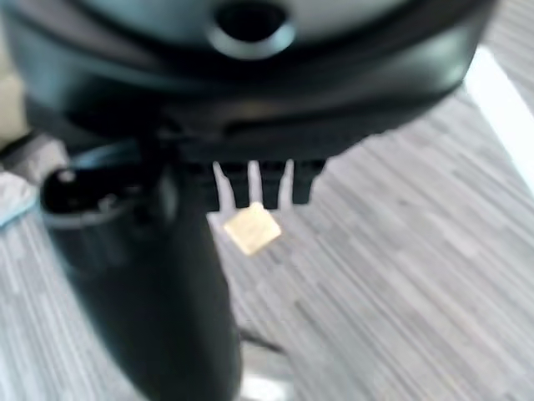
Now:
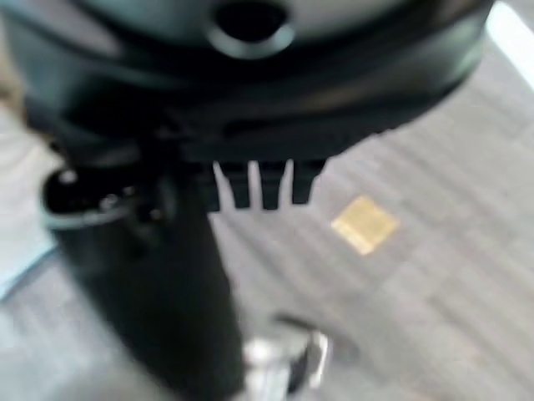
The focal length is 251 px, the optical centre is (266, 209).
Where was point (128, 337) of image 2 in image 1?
on the gripper
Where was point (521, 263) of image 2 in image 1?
[391, 276]
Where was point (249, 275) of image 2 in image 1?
hidden
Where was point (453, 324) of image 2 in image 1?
[316, 329]
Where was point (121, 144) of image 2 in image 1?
on the gripper
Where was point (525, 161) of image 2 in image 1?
[414, 180]
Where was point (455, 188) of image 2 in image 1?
[344, 202]
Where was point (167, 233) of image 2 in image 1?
on the gripper
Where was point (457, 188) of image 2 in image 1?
[346, 202]
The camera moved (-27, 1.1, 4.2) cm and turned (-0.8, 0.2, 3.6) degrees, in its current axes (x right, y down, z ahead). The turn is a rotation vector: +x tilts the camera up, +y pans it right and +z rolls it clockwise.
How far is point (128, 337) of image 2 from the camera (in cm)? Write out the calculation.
In image 1: it moves with the camera, so can't triangulate
Estimated depth ≈ 10.3 cm
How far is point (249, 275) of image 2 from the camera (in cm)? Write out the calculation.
In image 1: hidden, so can't triangulate
Estimated depth ≈ 64.8 cm
